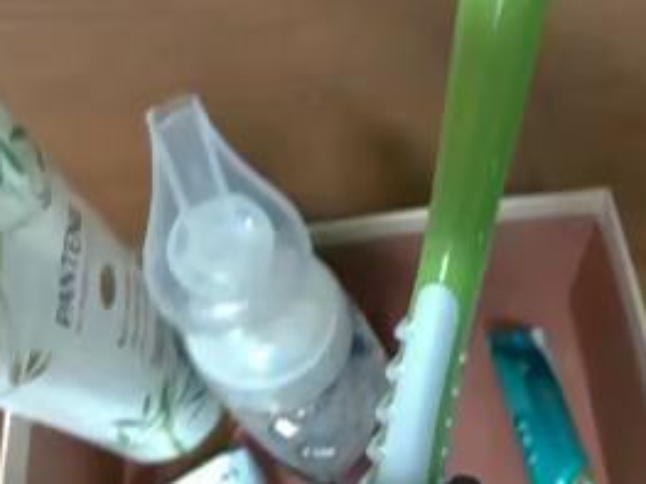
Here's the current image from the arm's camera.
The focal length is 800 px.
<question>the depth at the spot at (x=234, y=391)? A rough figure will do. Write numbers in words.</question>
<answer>Twenty centimetres</answer>
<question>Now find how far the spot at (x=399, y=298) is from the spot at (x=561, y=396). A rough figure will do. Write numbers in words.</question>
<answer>Seven centimetres</answer>
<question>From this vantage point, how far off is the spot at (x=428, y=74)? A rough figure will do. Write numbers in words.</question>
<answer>Thirty-eight centimetres</answer>
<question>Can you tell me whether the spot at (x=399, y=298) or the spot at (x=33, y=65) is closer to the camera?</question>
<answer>The spot at (x=399, y=298)</answer>
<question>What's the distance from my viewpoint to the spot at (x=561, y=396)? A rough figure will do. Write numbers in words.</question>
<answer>Thirty centimetres</answer>
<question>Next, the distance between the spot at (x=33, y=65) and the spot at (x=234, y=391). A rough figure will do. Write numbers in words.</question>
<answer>Twenty-eight centimetres</answer>
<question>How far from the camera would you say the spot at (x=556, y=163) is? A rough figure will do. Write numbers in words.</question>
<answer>Thirty-five centimetres</answer>
